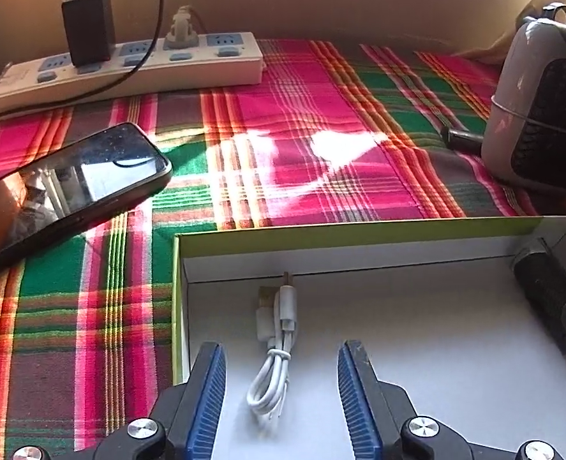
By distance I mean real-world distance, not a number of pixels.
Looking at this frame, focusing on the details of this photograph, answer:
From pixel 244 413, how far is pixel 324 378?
0.037 m

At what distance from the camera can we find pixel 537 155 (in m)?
0.238

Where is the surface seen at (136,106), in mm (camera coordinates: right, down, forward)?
(-119, -102, 297)

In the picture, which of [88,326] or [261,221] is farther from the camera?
[261,221]

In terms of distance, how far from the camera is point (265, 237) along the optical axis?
0.560 ft

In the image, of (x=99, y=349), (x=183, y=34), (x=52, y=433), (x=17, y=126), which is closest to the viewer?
(x=52, y=433)

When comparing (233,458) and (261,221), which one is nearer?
(233,458)

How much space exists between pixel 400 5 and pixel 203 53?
0.911 ft

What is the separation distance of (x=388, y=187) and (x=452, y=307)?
9.5cm

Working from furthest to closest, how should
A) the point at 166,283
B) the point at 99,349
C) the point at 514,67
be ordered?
the point at 514,67, the point at 166,283, the point at 99,349

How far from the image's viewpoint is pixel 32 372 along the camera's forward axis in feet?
0.476

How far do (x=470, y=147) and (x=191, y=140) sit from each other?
21.9cm

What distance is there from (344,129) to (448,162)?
84 millimetres

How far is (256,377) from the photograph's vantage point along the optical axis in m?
0.151

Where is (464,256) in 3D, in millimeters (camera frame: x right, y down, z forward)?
(103, 14, 206)

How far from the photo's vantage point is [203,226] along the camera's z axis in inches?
8.35

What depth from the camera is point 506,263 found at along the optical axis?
0.692 ft

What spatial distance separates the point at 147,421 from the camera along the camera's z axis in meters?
0.076

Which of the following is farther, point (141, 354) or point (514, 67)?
point (514, 67)

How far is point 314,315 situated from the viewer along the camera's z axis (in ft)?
0.588

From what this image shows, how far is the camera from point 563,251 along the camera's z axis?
0.695ft

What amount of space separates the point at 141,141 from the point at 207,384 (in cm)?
19.3

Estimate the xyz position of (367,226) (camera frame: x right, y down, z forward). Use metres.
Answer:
(0.038, -0.002, 0.176)
